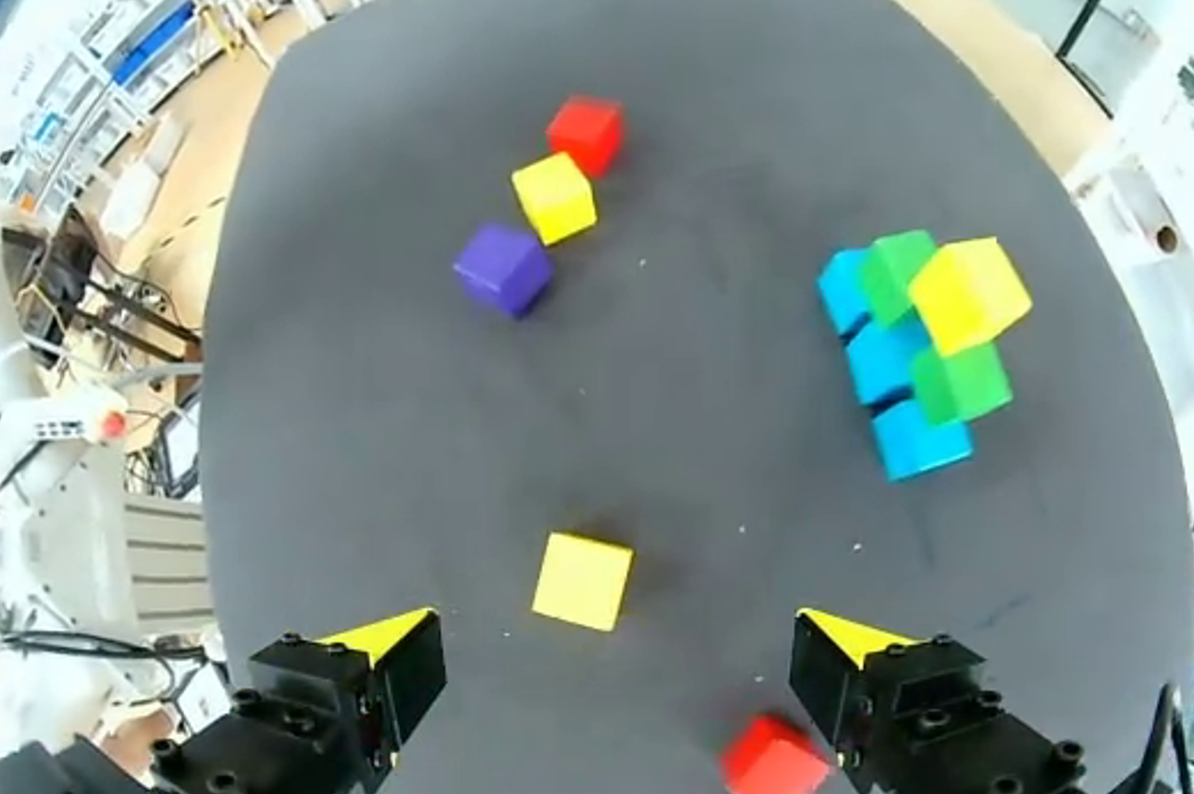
Q: If fog creeps into the image from the bottom edge, which of the red cube near [774, 767] or the yellow cube near [582, 579] is swallowed first?
A: the red cube
Q: To carry something from the purple cube near [506, 267] over to the red cube near [774, 767], which direction in the camera image does the arm travel, left or right?
A: right
Q: In a left-right mirrored copy of the photo, which side of the red cube near [774, 767] is the green cube near [965, 384] on, right or left?
A: left
Q: When handing tools across in bottom-to-top image order, which of the purple cube near [506, 267] or the red cube near [774, 767] passes over last?
A: the purple cube
Q: To carry something from the yellow cube near [582, 579] over to the green cube near [965, 384], which direction in the camera image does the arm travel, left or right?
A: right
